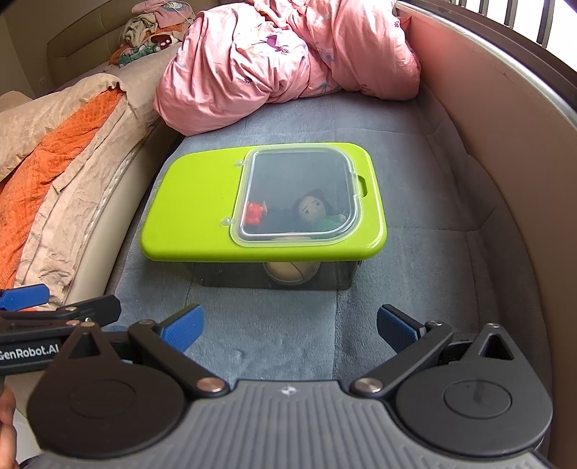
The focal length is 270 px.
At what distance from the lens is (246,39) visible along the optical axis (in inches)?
22.99

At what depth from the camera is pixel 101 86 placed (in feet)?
2.21

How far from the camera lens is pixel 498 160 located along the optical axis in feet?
1.41

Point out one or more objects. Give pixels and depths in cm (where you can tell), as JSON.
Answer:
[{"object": "red toy", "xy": [254, 213], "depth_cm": 38.5}, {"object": "doll", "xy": [313, 210], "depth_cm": 38.0}, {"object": "green-lidded box", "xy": [201, 209], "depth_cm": 40.0}, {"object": "grey mat", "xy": [432, 274], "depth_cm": 44.4}, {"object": "clear hinged hatch", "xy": [299, 195]}, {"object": "grey-blue padded mat", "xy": [415, 289], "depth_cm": 43.2}]

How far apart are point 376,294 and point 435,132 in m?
0.52

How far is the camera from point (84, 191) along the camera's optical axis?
0.66 metres

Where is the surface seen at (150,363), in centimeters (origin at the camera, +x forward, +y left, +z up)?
(7.1, 4.4, -3.6)

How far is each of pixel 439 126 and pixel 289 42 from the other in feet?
1.60

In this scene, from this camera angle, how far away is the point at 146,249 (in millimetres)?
371

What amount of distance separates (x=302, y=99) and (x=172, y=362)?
92.3 centimetres

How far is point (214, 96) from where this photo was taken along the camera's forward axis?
0.65m

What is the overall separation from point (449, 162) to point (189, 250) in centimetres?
62.2

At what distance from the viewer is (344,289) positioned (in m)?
0.47

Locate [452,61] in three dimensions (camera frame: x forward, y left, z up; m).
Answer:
(0.508, -0.432, 0.505)

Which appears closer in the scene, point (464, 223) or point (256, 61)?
point (464, 223)

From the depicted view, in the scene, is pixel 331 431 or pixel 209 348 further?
pixel 209 348

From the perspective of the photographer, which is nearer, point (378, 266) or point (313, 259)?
point (313, 259)

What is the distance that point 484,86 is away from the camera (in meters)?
0.41
